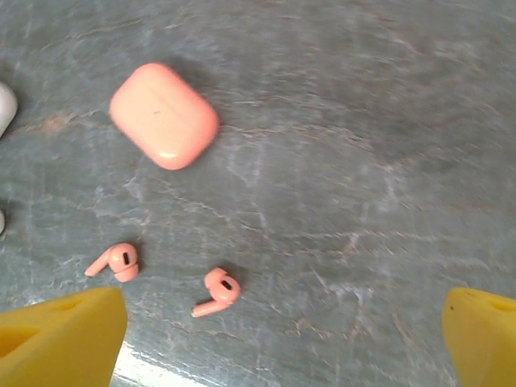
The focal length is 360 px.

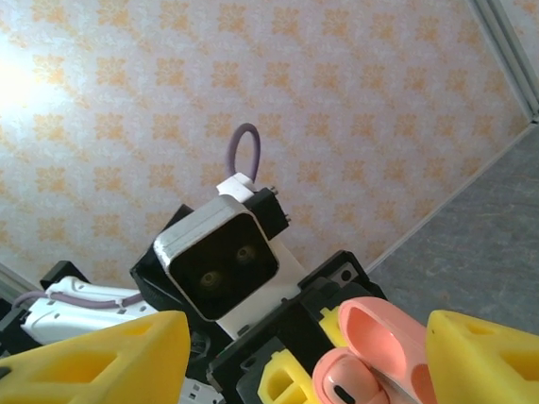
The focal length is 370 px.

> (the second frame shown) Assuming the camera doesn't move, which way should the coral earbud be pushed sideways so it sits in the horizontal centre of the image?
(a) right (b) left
(b) left
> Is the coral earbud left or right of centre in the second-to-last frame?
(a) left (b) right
(a) left
